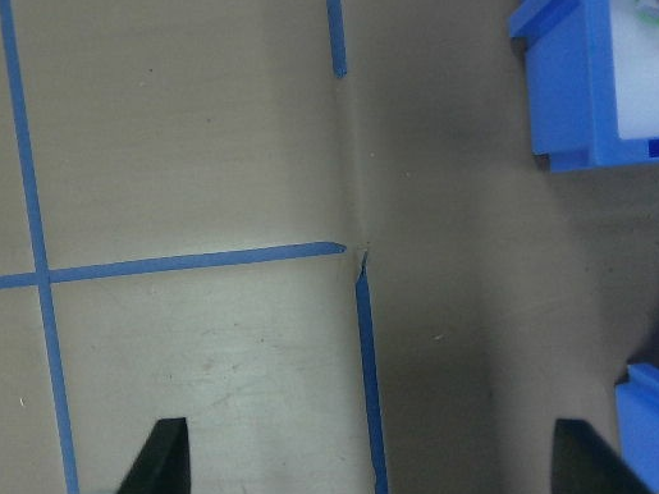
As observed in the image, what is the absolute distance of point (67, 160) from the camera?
44.0 cm

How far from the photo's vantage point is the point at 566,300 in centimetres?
43.3

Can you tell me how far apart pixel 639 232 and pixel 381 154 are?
0.190m

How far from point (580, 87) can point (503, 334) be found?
0.619ft

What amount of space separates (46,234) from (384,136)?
0.266 m

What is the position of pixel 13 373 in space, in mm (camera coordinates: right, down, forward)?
(-248, 99, 457)

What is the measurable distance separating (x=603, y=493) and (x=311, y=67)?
1.191ft

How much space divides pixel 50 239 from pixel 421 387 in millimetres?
302

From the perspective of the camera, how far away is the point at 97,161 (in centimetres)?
43.9

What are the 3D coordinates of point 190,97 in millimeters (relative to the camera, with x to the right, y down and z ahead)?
(-103, -110, 432)

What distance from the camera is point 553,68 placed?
14.34 inches

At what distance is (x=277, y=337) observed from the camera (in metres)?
0.445

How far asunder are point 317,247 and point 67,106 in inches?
8.47

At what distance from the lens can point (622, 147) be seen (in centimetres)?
28.9

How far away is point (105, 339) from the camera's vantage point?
0.451 meters

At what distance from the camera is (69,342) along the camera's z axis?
45.2cm

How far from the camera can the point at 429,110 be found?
1.395ft

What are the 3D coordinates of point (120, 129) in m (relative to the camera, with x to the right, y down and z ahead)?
(-0.155, -0.087, 0.436)
